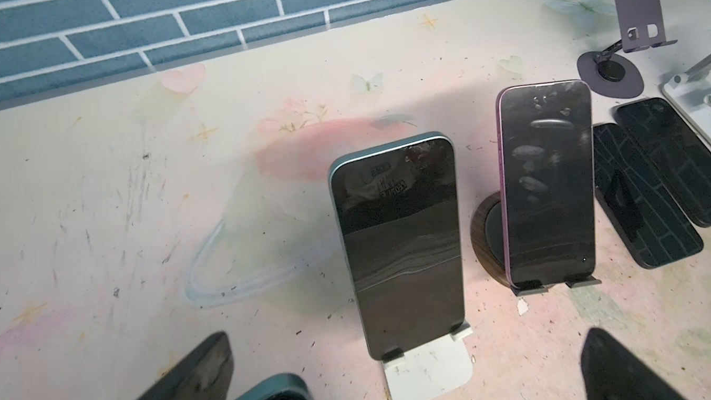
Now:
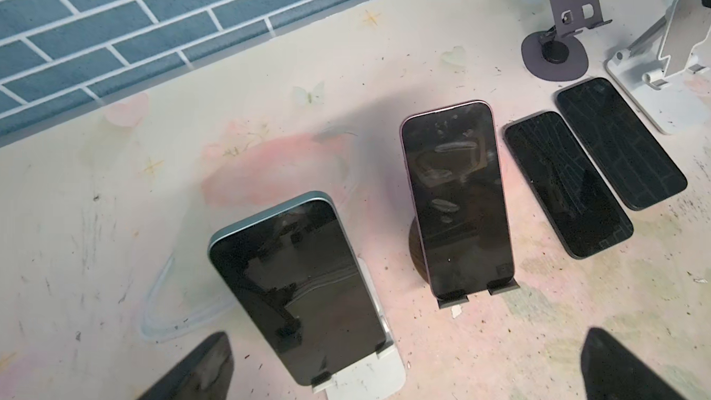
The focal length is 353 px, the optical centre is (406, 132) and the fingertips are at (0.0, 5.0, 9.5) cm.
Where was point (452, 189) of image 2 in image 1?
[543, 168]
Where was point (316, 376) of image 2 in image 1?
[388, 352]
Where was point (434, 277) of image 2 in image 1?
[514, 261]
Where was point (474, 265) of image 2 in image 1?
[557, 252]
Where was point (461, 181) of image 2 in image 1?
[553, 160]
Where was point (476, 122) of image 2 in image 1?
[575, 102]
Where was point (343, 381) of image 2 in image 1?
[405, 367]
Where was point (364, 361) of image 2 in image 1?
[432, 345]
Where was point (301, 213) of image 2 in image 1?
[426, 151]
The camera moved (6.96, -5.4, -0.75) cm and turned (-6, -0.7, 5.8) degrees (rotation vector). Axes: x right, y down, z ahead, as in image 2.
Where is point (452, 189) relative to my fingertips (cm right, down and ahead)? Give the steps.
In image 1: (543, 168)
Lens distortion: small
Without the rotation = (543, 168) rotated by (6, 0.7, -5.8) degrees = (549, 117)
Parallax in x = 549 - 452 = 97 px
Pixels from centre = 549 - 406 = 143 px
Depth = (focal length × move right - pixels from centre × move ahead) / parallax = (353 × 6.96 - 143 × (-0.75)) / 97 = (2456.88 - (-107.25)) / 97 = 2564.13 / 97 = 26.4 cm
Right of the camera ≈ 3.5 cm
Down from the camera ≈ 3.9 cm
From the fingertips = (right, down, depth) - fingertips = (3.5, 3.9, 26.4) - (0.0, 5.0, 9.5) = (3.5, -1.1, 16.9) cm
Between the fingers? no
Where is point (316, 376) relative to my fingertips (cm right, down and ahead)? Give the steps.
In image 1: (388, 352)
Lens distortion: small
Without the rotation = (388, 352) rotated by (6, 0.7, -5.8) degrees = (412, 304)
Parallax in x = 412 - 316 = 96 px
Pixels from centre = 412 - 406 = 6 px
Depth = (focal length × move right - pixels from centre × move ahead) / parallax = (353 × 6.96 - 6 × (-0.75)) / 96 = (2456.88 - (-4.5)) / 96 = 2461.38 / 96 = 25.6 cm
Right of the camera ≈ -6.4 cm
Down from the camera ≈ 16.4 cm
From the fingertips = (right, down, depth) - fingertips = (-6.4, 16.4, 25.6) - (0.0, 5.0, 9.5) = (-6.4, 11.4, 16.1) cm
Between the fingers? no
